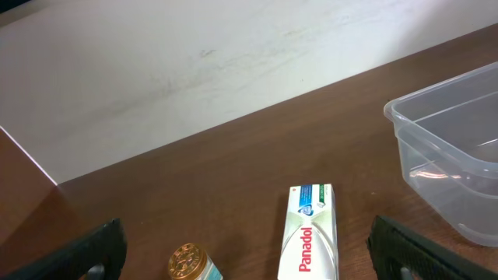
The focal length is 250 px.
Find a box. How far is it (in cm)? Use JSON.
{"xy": [308, 253], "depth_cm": 23.5}
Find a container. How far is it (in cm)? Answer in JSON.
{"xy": [443, 117], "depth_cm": 28.0}
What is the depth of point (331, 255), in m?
0.230
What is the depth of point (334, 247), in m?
0.238
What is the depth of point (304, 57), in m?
0.582
